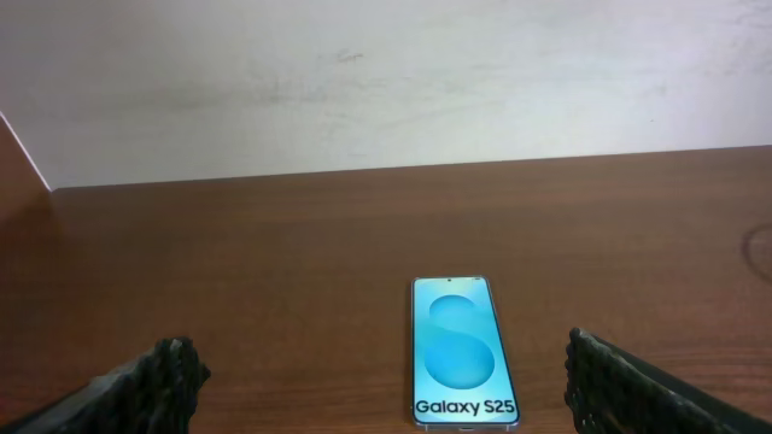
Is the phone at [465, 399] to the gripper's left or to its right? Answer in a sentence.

The side of the gripper that the phone at [465, 399] is on is the right.

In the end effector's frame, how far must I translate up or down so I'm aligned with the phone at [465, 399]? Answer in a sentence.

In the gripper's own frame, the vertical correction needed to align with the phone at [465, 399] is 15.1 centimeters down.

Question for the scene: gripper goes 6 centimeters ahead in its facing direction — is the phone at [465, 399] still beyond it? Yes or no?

Yes

